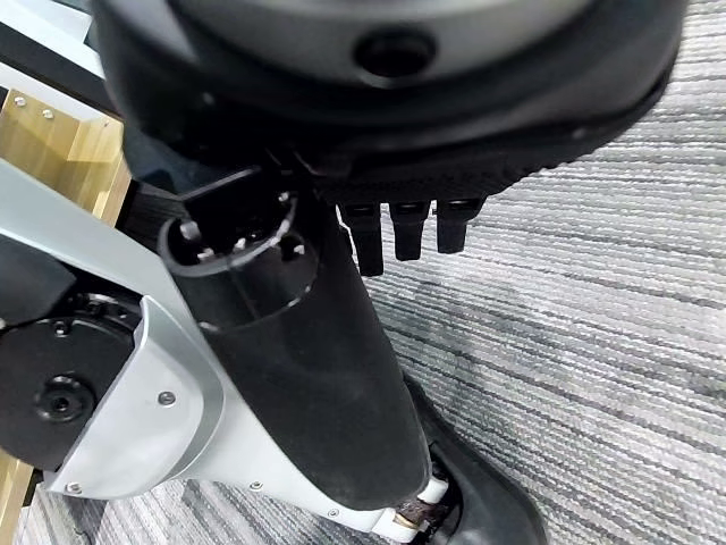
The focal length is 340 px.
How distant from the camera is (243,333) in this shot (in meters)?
0.072

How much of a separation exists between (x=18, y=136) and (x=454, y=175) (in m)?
0.642

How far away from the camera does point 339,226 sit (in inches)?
3.16

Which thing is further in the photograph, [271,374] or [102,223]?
[102,223]

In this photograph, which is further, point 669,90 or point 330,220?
point 669,90

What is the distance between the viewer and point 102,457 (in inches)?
3.80

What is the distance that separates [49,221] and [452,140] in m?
0.110

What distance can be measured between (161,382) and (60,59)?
14.20 inches

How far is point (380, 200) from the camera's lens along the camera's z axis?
0.248 feet

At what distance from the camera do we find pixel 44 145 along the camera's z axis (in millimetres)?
479

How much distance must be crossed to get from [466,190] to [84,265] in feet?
0.333

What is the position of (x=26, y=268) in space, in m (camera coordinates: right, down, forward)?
(-0.086, -0.003, 0.088)

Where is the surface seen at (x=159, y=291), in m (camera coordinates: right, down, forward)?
(-0.064, 0.003, 0.108)

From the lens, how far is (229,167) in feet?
0.202

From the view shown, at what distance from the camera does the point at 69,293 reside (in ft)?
0.310

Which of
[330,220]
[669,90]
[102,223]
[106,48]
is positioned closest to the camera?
[106,48]

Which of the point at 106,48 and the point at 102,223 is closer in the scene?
the point at 106,48

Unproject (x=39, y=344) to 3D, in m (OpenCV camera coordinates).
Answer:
(-0.086, 0.017, 0.091)

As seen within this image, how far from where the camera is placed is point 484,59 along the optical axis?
44 millimetres

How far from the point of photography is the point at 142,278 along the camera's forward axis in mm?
106

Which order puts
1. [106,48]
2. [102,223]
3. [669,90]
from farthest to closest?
[669,90]
[102,223]
[106,48]

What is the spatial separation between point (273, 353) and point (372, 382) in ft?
0.099
